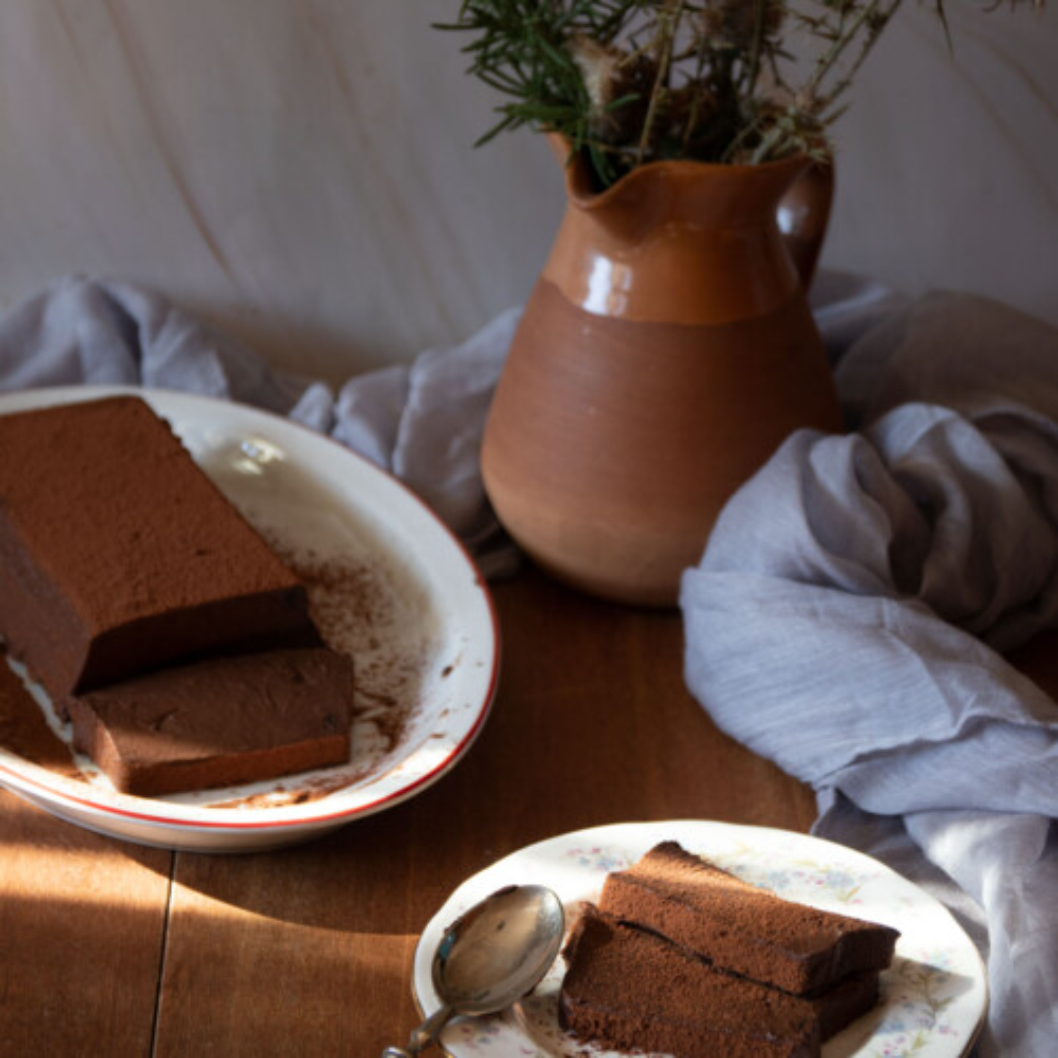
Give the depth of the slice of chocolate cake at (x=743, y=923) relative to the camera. 783 millimetres.
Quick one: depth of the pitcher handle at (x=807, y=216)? 994 millimetres.
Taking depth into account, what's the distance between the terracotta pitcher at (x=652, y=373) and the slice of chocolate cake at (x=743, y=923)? 257 millimetres.
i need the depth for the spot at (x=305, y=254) 1138 millimetres.
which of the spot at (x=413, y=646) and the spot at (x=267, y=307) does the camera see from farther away The spot at (x=267, y=307).
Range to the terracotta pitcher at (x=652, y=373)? 946 millimetres.
